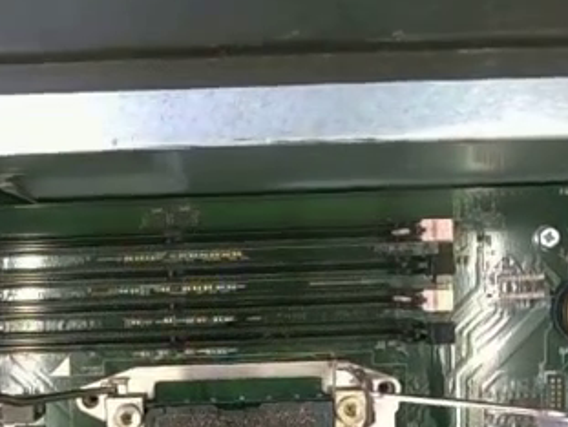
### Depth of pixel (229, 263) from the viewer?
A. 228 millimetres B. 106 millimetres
A.

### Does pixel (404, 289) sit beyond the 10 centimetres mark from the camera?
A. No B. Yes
B.

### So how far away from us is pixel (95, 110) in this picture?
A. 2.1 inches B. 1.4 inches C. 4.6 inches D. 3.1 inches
D.

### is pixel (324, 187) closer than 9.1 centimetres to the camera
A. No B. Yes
A.

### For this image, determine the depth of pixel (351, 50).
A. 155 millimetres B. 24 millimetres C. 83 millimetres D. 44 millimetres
C.

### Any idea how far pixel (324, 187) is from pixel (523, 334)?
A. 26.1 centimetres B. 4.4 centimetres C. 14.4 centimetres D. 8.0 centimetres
D.

